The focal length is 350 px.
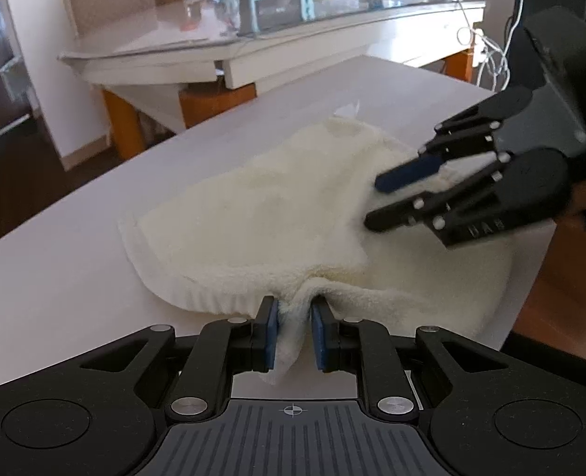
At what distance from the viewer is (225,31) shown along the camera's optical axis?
41.2cm

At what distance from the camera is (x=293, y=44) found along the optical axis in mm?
434

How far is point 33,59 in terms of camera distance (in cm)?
117.0

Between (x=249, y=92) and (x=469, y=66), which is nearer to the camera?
(x=249, y=92)

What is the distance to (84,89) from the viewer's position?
1.452 metres

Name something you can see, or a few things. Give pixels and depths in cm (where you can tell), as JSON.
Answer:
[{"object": "glass-topped table", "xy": [291, 22]}, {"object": "cream towel", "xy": [291, 210], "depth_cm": 27.3}, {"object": "white table", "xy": [33, 266], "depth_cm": 25.6}]

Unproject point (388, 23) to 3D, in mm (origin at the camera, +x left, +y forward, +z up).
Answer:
(-177, 540, 392)

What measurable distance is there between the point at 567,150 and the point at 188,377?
0.200 metres

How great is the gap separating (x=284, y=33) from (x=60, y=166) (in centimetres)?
182.1

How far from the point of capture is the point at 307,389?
17.7 cm

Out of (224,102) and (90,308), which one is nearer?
(90,308)

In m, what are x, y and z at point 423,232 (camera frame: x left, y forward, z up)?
(-0.095, 0.244, 0.003)

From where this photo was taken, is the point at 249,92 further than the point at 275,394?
Yes

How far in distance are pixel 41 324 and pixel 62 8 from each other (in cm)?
170.6

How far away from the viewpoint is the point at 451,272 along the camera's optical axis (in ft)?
0.717

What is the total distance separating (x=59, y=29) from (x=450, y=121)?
1785 mm

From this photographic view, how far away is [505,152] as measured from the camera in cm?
18.0

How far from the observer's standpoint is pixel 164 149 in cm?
37.7
